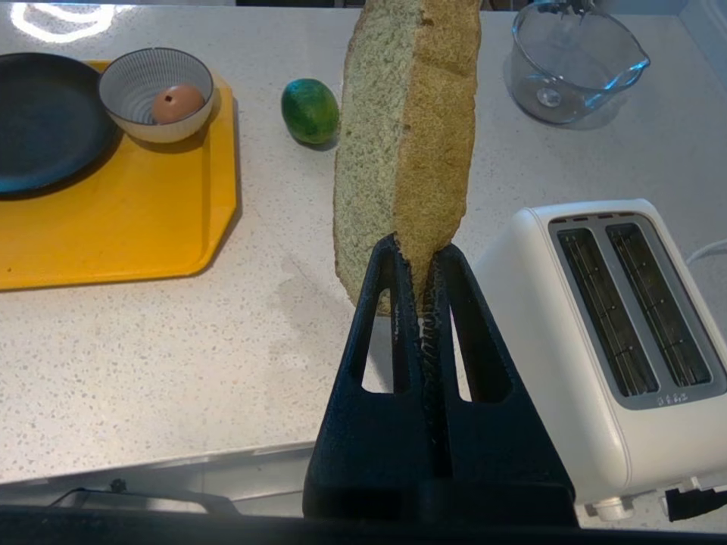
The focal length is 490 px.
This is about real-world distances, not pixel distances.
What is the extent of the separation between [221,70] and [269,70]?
63mm

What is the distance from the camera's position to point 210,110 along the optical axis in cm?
54.5

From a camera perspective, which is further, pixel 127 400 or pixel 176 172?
pixel 176 172

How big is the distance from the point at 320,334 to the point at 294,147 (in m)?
0.24

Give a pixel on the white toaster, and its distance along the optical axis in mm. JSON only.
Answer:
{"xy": [631, 334], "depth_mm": 348}

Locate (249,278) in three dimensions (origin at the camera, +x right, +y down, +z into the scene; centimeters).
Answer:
(-12.0, 0.6, 51.2)

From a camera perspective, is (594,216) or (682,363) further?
(594,216)

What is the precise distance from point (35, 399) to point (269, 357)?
0.21 metres

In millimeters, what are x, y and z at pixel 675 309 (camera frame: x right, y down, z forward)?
(236, 28, 362)

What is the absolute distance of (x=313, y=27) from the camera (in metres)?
0.70

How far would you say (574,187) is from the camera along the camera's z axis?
2.059 ft

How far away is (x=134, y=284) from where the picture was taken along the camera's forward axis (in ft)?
1.62

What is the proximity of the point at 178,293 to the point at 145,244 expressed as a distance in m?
0.07

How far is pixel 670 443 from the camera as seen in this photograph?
1.012 feet

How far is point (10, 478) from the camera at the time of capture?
40.3 centimetres

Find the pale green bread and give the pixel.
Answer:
[403,136]

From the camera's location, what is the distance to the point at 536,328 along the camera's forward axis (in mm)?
375

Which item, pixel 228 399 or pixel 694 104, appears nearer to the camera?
pixel 228 399

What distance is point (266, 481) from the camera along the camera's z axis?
1.421ft
